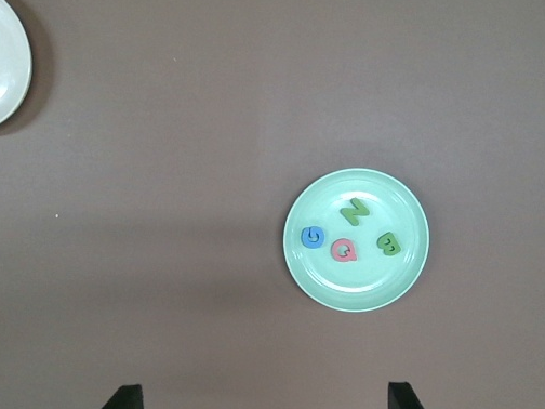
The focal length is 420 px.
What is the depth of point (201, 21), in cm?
55.9
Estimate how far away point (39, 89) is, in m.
0.578
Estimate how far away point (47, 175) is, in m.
0.595
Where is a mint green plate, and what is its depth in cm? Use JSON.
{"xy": [357, 237], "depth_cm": 59.2}
